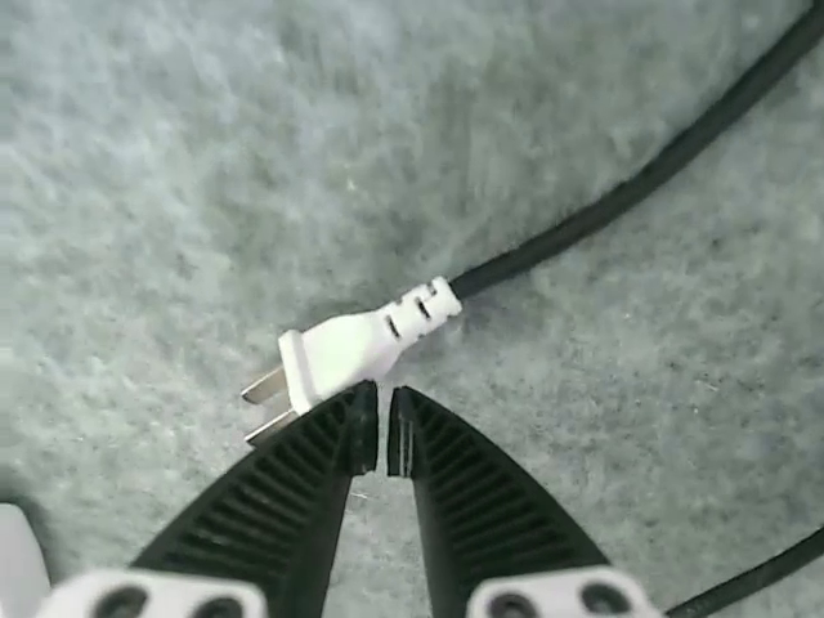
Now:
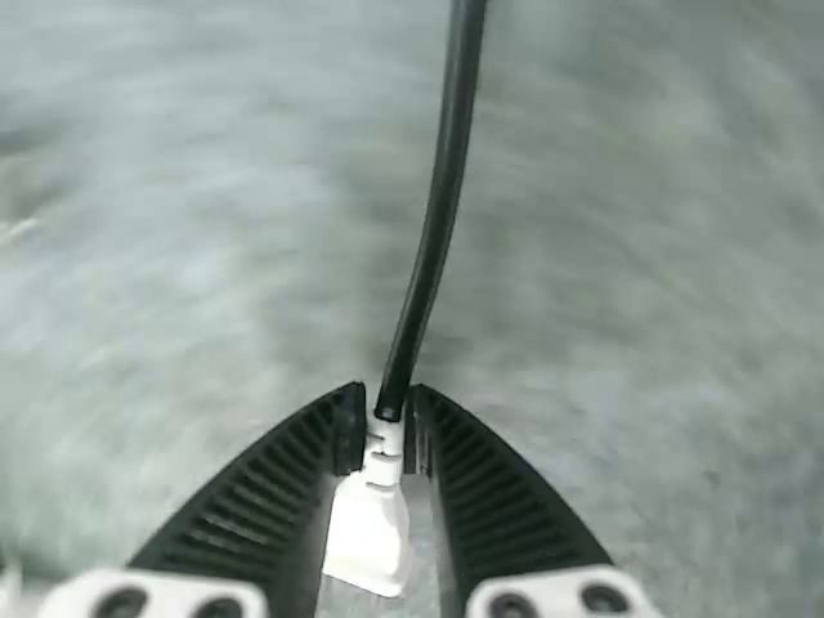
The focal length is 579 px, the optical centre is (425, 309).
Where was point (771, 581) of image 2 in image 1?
[736, 476]
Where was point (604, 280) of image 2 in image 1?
[568, 158]
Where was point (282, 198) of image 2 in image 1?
[218, 66]
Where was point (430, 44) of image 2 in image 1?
out of view
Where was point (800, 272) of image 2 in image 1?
[773, 147]
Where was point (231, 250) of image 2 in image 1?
[166, 127]
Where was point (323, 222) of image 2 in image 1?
[265, 93]
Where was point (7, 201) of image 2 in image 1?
out of view
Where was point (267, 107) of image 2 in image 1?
out of view
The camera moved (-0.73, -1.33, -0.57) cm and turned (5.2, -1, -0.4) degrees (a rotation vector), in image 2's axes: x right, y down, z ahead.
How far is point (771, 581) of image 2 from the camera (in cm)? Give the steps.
In image 1: (736, 476)
Lens distortion: small
Without the rotation = (736, 476) rotated by (-5.2, 1, 0.4) degrees = (758, 539)
Shift in y = 539 − 581 = -42 px
Pixels from centre = 539 − 309 = 230 px
Depth = (focal length × move down − pixels from centre × move ahead) / shift = (579 × (-1.33) − 230 × (-0.57)) / (-42) = (-770.07 − (-131.1)) / (-42) = -638.97 / (-42) = 15.2 cm
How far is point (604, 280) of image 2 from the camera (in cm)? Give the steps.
In image 1: (568, 158)
Lens distortion: small
Without the rotation = (568, 158) rotated by (-5.2, 1, 0.4) degrees = (577, 213)
Shift in y = 213 − 280 = -67 px
Pixels from centre = 213 − 309 = -96 px
Depth = (focal length × move down − pixels from centre × move ahead) / shift = (579 × (-1.33) − (-96) × (-0.57)) / (-67) = (-770.07 − 54.72) / (-67) = -824.79 / (-67) = 12.3 cm
